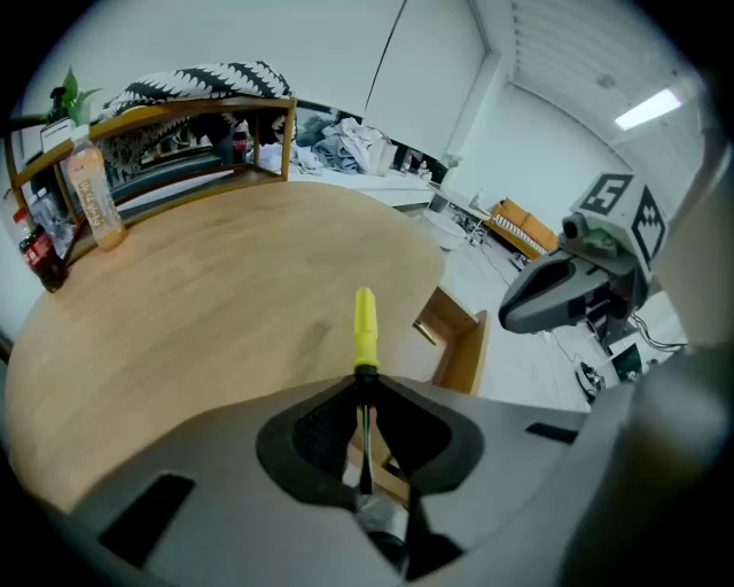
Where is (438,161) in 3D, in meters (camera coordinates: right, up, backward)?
(1.019, 1.876, -1.993)

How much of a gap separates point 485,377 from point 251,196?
1.14 meters

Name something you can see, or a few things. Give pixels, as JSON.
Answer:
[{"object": "orange drink bottle", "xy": [92, 194]}, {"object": "dark bottle", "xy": [40, 255]}]

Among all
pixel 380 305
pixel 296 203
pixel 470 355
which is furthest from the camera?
pixel 296 203

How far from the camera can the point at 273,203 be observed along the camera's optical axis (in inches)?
12.86

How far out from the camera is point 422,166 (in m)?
1.78

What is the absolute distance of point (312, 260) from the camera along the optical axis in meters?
0.24

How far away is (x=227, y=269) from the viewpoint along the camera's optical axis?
0.611 feet

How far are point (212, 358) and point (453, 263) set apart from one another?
157.6cm

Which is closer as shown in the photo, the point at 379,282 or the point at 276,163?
the point at 379,282

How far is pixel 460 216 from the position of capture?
2152 mm

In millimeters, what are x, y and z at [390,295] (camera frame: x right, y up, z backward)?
(33, -2, -237)

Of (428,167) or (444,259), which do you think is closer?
(444,259)

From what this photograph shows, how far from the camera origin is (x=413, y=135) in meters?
1.32

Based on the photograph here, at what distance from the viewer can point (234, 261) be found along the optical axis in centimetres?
19.8

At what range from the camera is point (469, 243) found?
1.88m

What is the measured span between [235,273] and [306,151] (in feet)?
3.00

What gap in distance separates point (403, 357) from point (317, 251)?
23.5 cm
